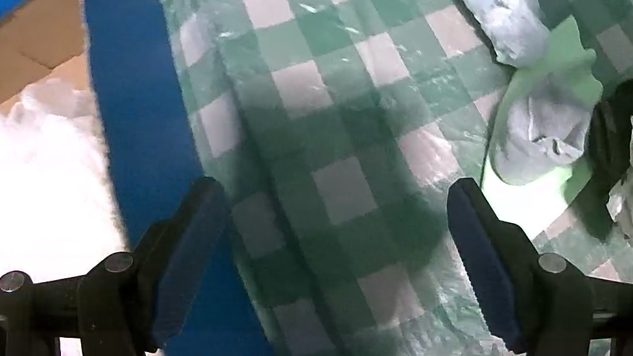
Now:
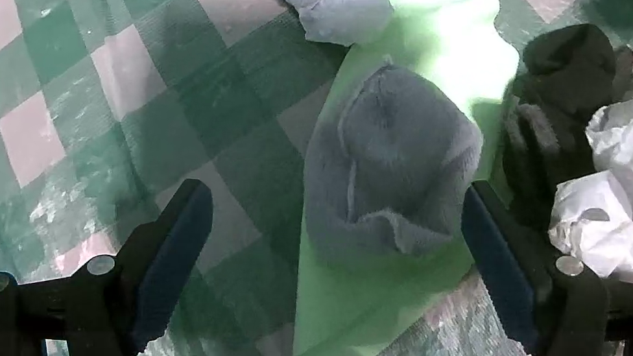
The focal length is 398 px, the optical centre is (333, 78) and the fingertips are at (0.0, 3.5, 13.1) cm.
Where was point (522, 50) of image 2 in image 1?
[604, 84]
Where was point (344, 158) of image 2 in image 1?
[528, 114]
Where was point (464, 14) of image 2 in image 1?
[576, 59]
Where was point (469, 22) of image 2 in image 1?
[578, 64]
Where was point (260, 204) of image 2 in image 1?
[461, 149]
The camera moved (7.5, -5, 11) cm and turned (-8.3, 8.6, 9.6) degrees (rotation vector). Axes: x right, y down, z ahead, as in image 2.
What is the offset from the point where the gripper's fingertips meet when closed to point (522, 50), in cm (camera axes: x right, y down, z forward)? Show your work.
Match in image 1: (604, 84)
Lens distortion: too large to triangulate
Estimated depth ≈ 15.9 cm
Right of the camera ≈ 8.2 cm
Down from the camera ≈ -1.2 cm
From the fingertips = (right, down, depth) − fingertips = (8.2, -1.2, 15.9) − (0.0, 3.5, 13.1) = (8.2, -4.7, 2.8) cm
Between the fingers? no
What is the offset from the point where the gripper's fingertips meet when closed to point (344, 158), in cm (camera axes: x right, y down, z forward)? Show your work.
Match in image 1: (528, 114)
Lens distortion: large, but it mostly cancels out here
With the camera's turn undone = (528, 114) rotated by (8.3, -8.6, -9.6) degrees = (457, 30)
Shift in y = 30 − 158 = -128 px
Pixels from centre = 30 − 78 = -48 px
Depth = (focal length × move down − pixels from centre × move ahead) / shift = (398 × (-5) − (-48) × 11) / (-128) = (-1990 − (-528)) / (-128) = -1462 / (-128) = 11.4 cm
Right of the camera = (x − centre x) × depth / focal length = (344 − 333) × 11.4 / 398 = 0.3 cm
Down from the camera = (y − centre y) × depth / focal length = (158 − 78) × 11.4 / 398 = 2.3 cm
From the fingertips = (right, down, depth) − fingertips = (0.3, 2.3, 11.4) − (0.0, 3.5, 13.1) = (0.3, -1.2, -1.7) cm
Between the fingers? maybe
